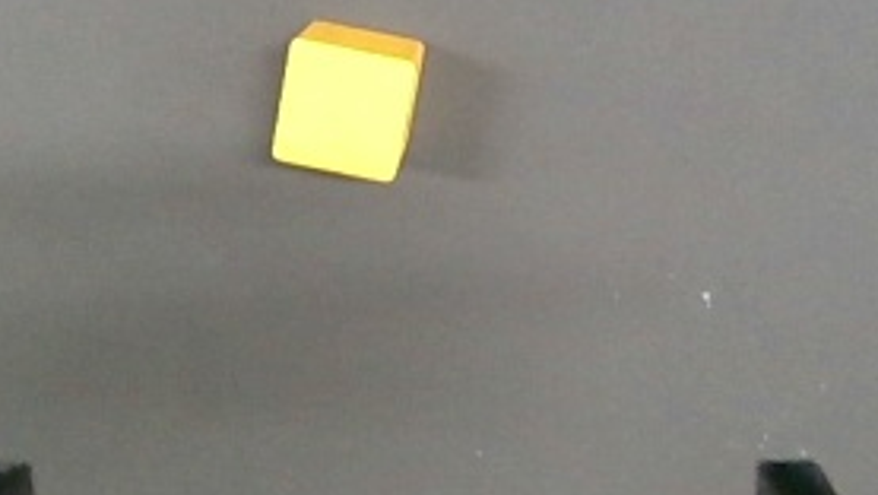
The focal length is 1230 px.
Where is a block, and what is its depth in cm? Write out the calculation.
Location: (350, 80)
Edge pixels: (334, 174), (360, 30)
Span in pixels = √((360 − 334)² + (174 − 30)²) = 146 px
Real span ≈ 5.8 cm
Distance = focal length × real span ÷ span in pixels = 1230 × 5.8 ÷ 146 = 48.9 cm
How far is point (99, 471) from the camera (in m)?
0.567
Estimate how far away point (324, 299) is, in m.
0.548
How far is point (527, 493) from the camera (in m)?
0.559
